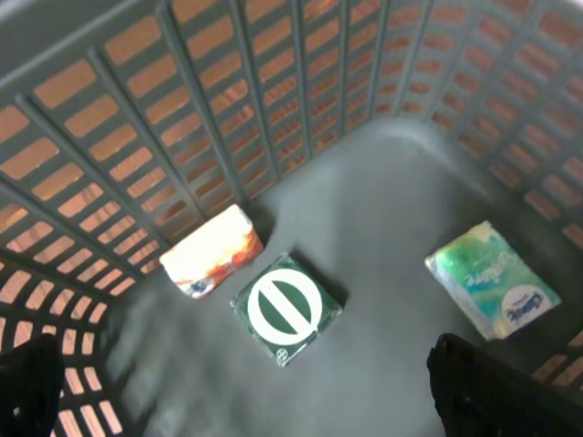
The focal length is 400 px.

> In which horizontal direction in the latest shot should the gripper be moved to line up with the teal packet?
Right
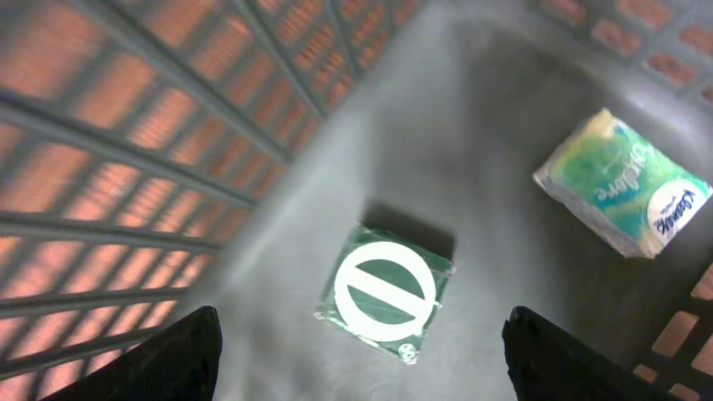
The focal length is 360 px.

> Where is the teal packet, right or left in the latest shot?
Right
